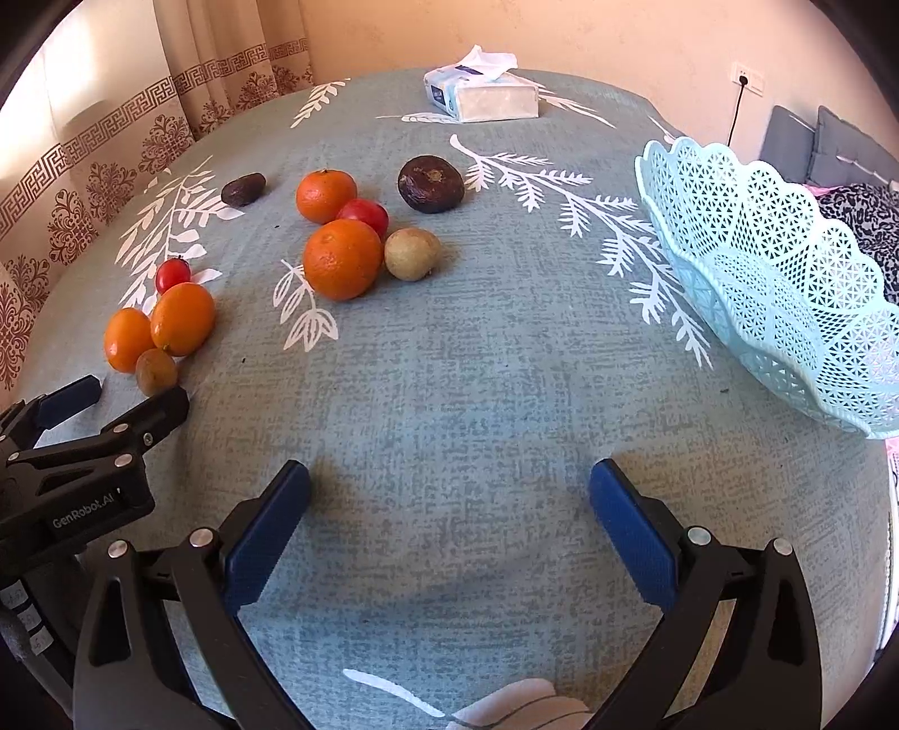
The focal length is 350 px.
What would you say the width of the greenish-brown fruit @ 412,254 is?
27 mm
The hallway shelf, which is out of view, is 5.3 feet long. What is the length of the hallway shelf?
The hallway shelf is 5.3 feet long.
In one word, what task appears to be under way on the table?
Sorting
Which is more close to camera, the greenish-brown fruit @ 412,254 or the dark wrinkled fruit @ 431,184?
the greenish-brown fruit
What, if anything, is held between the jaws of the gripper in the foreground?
The gripper in the foreground is not holding anything.
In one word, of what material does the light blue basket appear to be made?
Plastic
